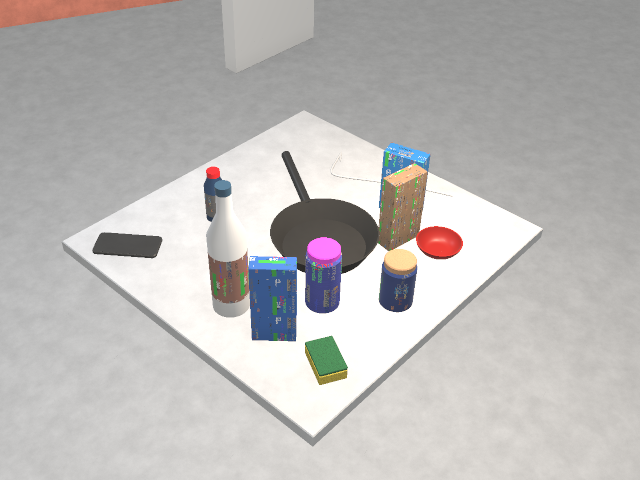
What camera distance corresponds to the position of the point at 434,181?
6.323ft

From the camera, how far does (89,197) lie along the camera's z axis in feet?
9.39

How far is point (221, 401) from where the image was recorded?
7.094ft

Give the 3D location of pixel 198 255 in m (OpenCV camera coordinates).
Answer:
(-0.266, 0.034, 1.696)

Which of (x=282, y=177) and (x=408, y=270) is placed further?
(x=282, y=177)

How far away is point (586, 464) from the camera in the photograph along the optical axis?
203.2 cm

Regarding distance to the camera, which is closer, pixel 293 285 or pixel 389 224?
pixel 293 285

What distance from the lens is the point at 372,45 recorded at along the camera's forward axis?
3.86 meters

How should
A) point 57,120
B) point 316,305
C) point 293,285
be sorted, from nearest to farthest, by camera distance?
1. point 293,285
2. point 316,305
3. point 57,120

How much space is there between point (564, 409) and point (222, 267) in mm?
1193

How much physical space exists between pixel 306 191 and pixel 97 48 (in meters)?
2.37

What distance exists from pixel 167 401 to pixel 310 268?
87.1 cm

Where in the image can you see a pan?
(322, 224)

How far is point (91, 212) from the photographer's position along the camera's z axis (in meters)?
2.79

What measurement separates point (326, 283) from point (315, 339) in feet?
0.37

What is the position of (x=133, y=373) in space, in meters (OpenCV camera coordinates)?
(-0.537, 0.385, 2.232)

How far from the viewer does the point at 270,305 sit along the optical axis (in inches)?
56.93

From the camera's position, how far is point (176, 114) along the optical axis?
3321 millimetres

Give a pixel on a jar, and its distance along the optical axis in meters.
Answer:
[323, 275], 1.493 meters
